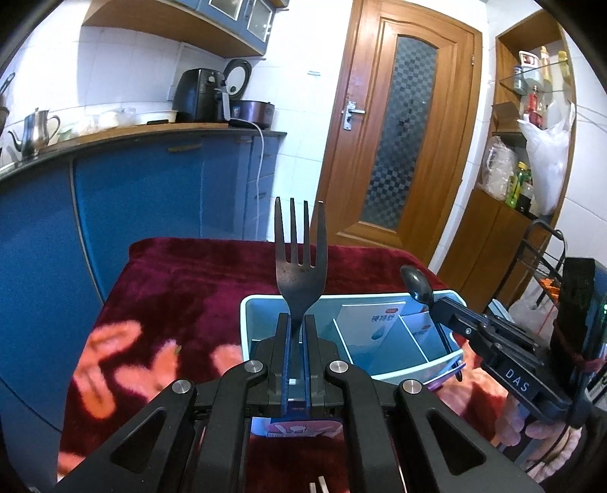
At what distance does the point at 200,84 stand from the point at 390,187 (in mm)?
1172

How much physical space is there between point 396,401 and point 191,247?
38.5 centimetres

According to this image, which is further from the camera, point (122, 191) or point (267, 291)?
point (122, 191)

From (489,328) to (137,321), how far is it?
0.35 meters

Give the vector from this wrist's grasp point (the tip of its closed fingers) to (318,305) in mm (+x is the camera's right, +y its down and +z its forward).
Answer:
(14, -4, 26)

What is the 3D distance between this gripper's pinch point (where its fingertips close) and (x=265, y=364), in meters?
0.05

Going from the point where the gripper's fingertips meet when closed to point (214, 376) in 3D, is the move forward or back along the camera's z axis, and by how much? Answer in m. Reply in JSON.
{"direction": "forward", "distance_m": 0.066}

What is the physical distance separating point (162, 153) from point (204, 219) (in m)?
0.35

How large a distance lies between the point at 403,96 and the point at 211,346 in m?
1.47

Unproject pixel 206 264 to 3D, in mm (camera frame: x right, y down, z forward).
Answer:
(-142, 8, 344)

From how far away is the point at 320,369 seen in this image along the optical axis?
0.08 meters

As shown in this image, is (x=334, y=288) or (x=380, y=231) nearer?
(x=334, y=288)

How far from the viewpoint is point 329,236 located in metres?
1.53

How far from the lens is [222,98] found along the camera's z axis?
810 millimetres

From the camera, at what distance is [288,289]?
0.412 feet

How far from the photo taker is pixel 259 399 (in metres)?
0.07

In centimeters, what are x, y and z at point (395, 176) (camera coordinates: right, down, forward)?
(58.4, -49.6, 126.0)

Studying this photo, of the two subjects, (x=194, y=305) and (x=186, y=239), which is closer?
(x=194, y=305)

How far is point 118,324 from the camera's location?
8.17 inches

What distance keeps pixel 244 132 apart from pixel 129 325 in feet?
2.93

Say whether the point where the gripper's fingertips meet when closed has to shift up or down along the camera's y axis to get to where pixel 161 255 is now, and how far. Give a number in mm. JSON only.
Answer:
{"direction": "up", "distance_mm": 42}

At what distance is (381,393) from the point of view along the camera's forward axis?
0.226 ft

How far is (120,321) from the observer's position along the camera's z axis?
0.696 ft

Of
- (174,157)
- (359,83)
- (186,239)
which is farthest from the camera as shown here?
(359,83)

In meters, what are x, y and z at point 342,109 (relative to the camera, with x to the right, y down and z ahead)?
(0.256, -0.868, 1.138)

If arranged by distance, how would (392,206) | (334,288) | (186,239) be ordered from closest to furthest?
(334,288) < (186,239) < (392,206)

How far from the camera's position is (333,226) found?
58.74 inches
